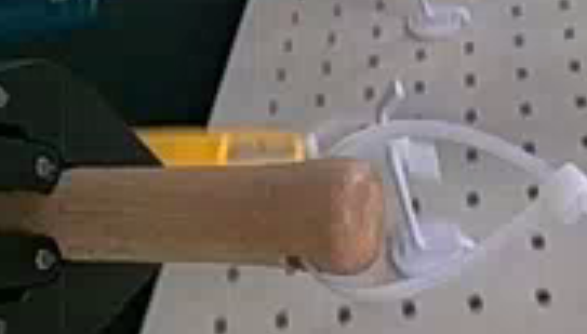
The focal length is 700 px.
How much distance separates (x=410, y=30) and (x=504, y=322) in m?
0.22

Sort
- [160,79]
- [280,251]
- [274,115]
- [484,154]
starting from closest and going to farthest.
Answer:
[280,251]
[484,154]
[274,115]
[160,79]

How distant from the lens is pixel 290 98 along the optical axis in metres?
0.43

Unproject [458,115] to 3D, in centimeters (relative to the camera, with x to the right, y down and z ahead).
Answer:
(8.9, -2.8, 37.0)

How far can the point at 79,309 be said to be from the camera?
0.13 meters

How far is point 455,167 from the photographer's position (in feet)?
1.13

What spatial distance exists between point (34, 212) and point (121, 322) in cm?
26.4

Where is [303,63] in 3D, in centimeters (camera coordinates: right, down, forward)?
(0.8, -6.4, 44.6)

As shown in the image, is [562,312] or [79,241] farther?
[562,312]

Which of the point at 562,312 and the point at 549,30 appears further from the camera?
the point at 549,30

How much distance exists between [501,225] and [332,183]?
0.22 meters

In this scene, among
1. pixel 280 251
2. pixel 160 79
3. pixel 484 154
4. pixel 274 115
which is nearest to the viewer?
pixel 280 251

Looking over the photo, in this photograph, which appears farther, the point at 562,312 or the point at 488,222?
the point at 488,222

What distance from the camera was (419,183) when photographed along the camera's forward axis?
345mm

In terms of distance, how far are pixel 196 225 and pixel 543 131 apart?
0.27 metres

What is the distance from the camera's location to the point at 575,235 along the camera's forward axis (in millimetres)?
294

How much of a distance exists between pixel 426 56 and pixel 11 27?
0.21 metres

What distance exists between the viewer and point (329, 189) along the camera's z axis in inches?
4.24

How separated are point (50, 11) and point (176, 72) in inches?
6.73

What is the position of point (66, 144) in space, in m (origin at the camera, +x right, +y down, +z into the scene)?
(-0.037, -0.003, 0.129)

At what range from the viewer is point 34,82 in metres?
0.12

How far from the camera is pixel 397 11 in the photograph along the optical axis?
1.486 ft

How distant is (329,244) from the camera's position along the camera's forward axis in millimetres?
106
